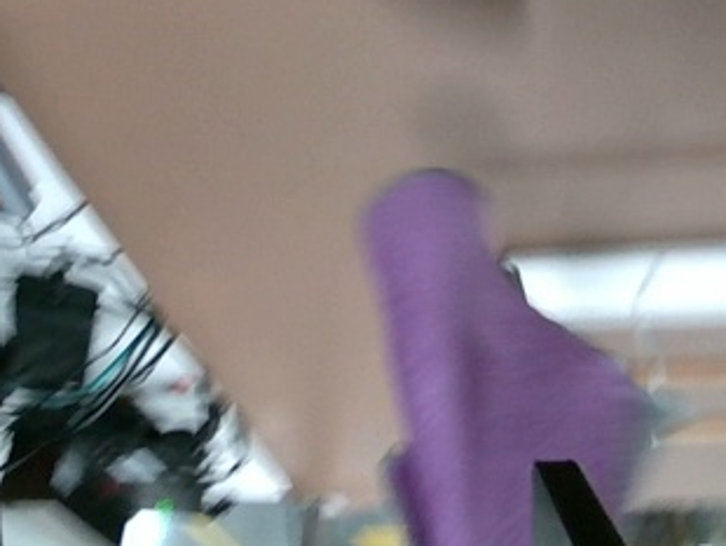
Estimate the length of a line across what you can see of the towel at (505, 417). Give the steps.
True size ≈ 8.8 cm
Edge pixels: (391, 455), (629, 376)
Apparent size = sqrt((629 - 391)^2 + (455 - 376)^2) = 251 px
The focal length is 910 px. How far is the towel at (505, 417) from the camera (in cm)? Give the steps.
Distance from the camera = focal length * true size / apparent size = 910 * 8.8 / 251 = 31.9 cm
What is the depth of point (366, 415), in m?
0.94
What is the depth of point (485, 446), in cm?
29.8
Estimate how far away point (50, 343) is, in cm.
85.1
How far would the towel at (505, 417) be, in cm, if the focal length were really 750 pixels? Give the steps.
Distance from the camera = focal length * true size / apparent size = 750 * 8.8 / 251 = 26.3 cm
